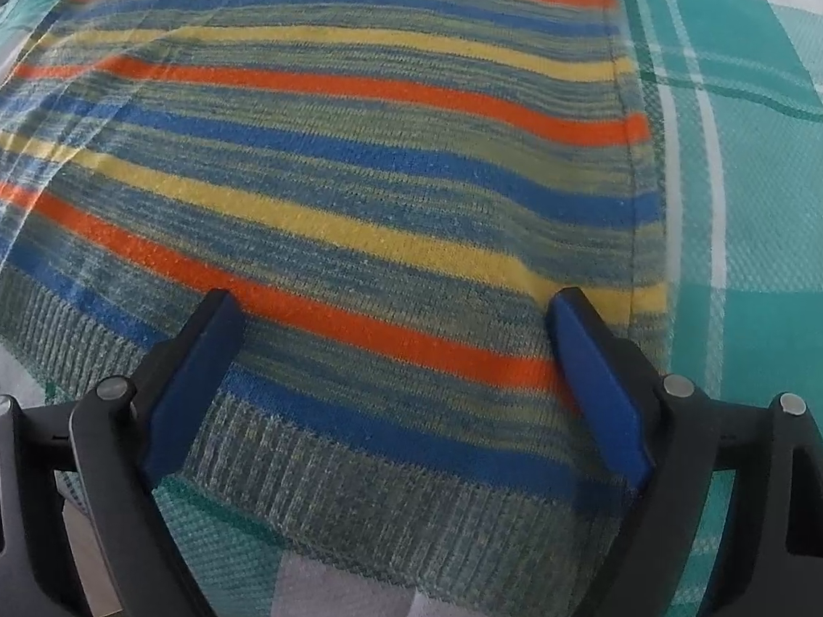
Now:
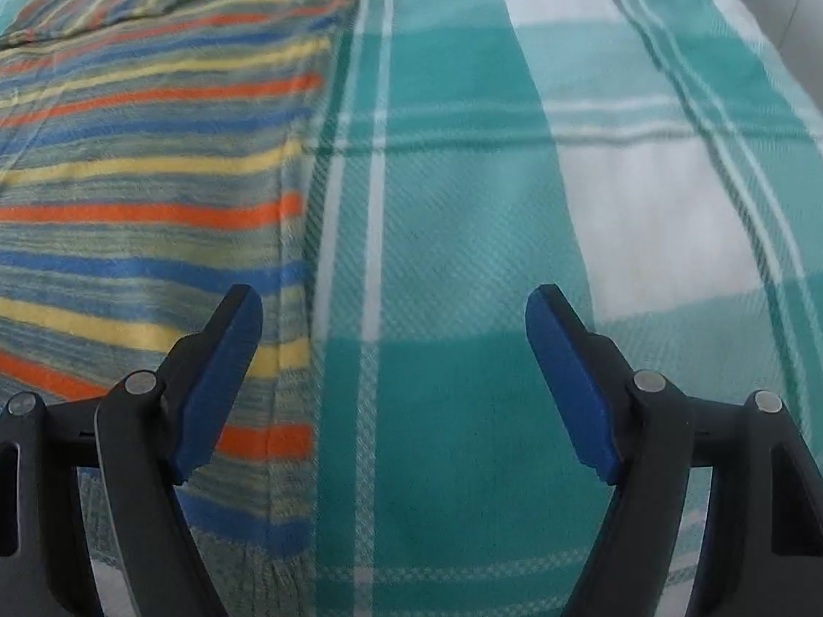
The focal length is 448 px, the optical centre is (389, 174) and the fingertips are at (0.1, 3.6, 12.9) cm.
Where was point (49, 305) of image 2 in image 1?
[287, 200]
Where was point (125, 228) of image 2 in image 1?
[421, 112]
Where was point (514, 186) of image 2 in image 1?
[809, 154]
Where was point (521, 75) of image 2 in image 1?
[790, 51]
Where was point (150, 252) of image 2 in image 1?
[469, 150]
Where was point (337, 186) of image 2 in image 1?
[672, 117]
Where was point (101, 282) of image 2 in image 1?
[387, 178]
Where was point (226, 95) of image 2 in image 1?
out of view
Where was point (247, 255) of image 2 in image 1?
[591, 178]
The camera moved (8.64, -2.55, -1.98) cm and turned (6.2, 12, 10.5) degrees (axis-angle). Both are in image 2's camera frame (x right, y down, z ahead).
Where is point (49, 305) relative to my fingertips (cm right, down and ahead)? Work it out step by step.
Match in image 1: (287, 200)
Lens distortion: too large to triangulate
Depth ≈ 13.9 cm
Right of the camera ≈ -14.0 cm
Down from the camera ≈ 5.4 cm
Offset = (right, down, depth) - fingertips = (-14.0, 5.4, 13.9) - (0.1, 3.6, 12.9) = (-14.1, 1.8, 1.0) cm
Would the fingertips close on that exact spot? no
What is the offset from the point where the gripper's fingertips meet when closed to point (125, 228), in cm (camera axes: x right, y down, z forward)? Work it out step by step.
Match in image 1: (421, 112)
Lens distortion: too large to triangulate
Depth ≈ 16.2 cm
Right of the camera ≈ -11.0 cm
Down from the camera ≈ 2.2 cm
Offset = (right, down, depth) - fingertips = (-11.0, 2.2, 16.2) - (0.1, 3.6, 12.9) = (-11.1, -1.4, 3.3) cm
Would the fingertips close on that exact spot? no
